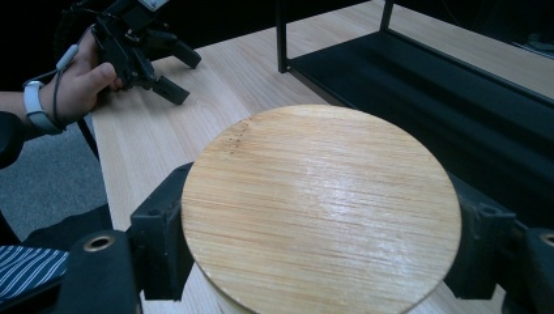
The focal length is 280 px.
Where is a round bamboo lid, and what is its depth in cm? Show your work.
Position in the image: (320, 204)
Edge pixels: (182, 209), (459, 209)
Size in the image = 459 - 182 = 277 px
True size ~ 6.1 cm
Distance = focal length * true size / size in the image = 280 * 6.1 / 277 = 6.2 cm
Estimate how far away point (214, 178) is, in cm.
7.0
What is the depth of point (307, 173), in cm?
6.9
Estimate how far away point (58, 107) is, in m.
0.35
